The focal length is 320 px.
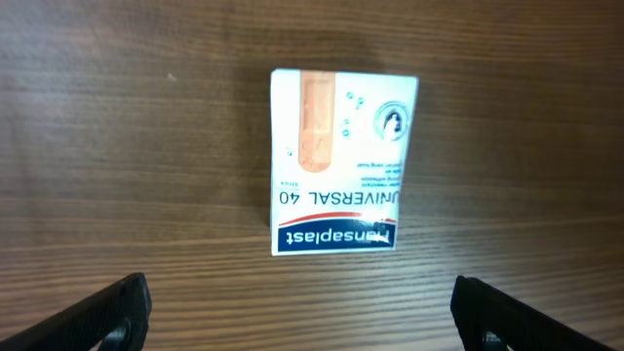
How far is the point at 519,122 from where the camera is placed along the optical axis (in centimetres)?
23.5

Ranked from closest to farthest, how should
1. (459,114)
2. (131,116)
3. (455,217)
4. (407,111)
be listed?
(407,111)
(131,116)
(459,114)
(455,217)

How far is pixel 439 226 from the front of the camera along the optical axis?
0.246 m

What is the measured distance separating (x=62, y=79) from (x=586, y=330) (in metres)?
0.471

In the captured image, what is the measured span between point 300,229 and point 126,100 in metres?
0.130

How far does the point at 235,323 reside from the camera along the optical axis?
0.237 meters

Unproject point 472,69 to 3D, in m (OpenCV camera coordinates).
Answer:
(0.114, -0.073, 0.219)

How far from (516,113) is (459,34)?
2.95 inches

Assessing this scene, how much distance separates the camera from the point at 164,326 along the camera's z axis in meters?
0.228

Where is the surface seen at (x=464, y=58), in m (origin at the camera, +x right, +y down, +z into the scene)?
(0.107, -0.080, 0.217)

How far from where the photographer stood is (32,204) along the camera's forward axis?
194 mm

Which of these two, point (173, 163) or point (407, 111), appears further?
point (173, 163)

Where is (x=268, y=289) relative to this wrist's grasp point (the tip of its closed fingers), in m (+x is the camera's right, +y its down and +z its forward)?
(-0.030, 0.051, 0.140)

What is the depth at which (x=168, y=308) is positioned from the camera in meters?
0.225

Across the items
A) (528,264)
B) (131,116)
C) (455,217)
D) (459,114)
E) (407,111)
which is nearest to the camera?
(407,111)

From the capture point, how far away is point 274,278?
0.766 ft

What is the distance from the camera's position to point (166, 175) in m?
0.203

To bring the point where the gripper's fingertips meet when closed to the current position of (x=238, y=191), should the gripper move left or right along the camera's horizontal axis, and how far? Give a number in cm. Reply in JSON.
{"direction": "left", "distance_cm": 4.7}

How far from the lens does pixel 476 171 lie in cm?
23.9

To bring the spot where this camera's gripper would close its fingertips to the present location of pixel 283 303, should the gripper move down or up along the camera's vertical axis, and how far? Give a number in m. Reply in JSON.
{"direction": "down", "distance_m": 0.064}

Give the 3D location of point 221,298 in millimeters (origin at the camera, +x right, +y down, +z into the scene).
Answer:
(-64, 91, 230)

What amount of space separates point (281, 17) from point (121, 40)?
94mm

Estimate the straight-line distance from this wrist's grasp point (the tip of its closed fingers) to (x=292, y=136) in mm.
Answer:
90

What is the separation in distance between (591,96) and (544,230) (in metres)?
0.112

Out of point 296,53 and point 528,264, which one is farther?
point 528,264

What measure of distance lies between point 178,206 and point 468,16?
231 millimetres
